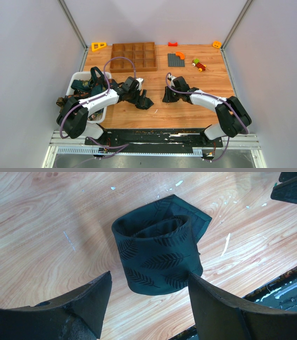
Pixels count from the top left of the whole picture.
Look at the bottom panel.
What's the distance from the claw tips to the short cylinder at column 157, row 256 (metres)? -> 0.029 metres
